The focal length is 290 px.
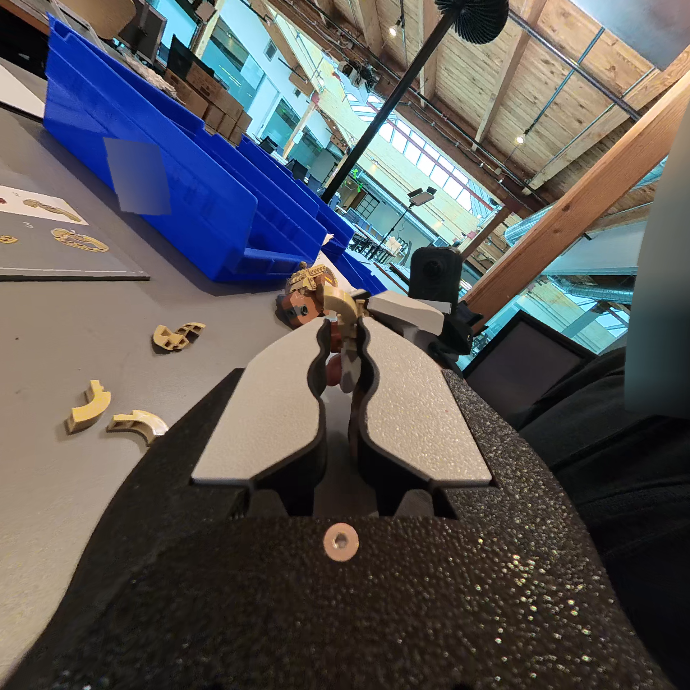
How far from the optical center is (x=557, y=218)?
143.9 centimetres

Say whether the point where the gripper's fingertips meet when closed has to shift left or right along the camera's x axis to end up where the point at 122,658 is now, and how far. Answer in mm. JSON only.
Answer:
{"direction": "left", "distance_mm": 28}

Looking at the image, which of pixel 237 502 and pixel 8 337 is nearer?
pixel 237 502

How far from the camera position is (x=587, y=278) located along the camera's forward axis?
4.473m

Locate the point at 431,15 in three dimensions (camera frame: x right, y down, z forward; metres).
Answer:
(1.058, -4.015, 3.529)

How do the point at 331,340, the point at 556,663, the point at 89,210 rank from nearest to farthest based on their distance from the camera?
the point at 556,663 → the point at 331,340 → the point at 89,210

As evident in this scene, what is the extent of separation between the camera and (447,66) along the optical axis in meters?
4.247

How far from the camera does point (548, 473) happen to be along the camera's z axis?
0.064 m

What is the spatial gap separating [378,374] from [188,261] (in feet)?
0.997

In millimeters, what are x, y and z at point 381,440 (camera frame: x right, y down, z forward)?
(9, 23, 71)

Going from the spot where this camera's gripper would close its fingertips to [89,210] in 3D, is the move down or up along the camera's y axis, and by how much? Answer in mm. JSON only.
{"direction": "up", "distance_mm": 113}

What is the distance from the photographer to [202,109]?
2104 millimetres

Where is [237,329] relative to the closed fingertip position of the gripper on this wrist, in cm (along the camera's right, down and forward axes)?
(-10.4, -0.5, 13.7)

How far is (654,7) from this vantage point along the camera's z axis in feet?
4.402

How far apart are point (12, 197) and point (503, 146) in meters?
6.369

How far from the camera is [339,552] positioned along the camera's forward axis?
52 millimetres

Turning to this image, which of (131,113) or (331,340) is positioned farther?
(131,113)

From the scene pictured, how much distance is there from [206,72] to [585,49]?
3.441 meters

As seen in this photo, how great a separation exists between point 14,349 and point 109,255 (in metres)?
0.121

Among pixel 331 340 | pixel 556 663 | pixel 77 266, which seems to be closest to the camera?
pixel 556 663

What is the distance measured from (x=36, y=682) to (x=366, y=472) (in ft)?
0.199

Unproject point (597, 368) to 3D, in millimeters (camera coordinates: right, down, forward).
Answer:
(247, 23, 283)

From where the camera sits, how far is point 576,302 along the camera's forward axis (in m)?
4.714

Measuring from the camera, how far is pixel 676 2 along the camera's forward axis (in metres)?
1.319

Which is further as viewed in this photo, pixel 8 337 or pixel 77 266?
pixel 77 266

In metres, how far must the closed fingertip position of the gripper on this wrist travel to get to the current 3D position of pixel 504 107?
5.716

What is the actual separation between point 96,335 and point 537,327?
948 mm
